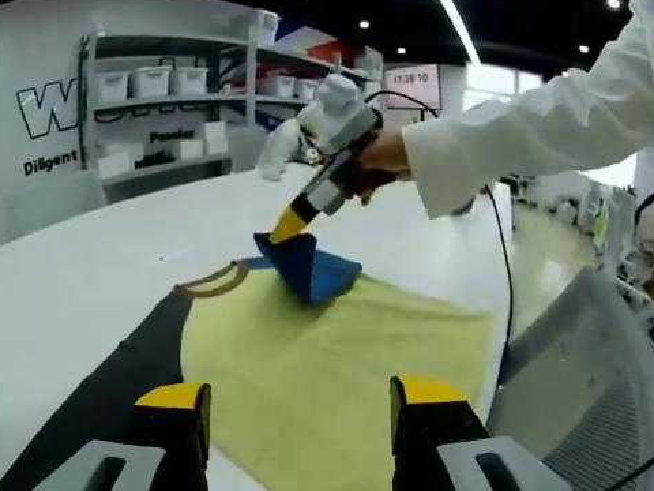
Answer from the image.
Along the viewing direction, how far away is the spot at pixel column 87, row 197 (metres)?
0.817 metres.
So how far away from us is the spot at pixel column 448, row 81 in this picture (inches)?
186.9 inches.
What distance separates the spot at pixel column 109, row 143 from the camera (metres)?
1.657 metres.
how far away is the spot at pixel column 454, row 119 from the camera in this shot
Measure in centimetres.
27.7 centimetres.
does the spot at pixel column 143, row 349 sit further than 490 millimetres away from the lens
No.
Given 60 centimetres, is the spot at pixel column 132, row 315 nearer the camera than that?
Yes.
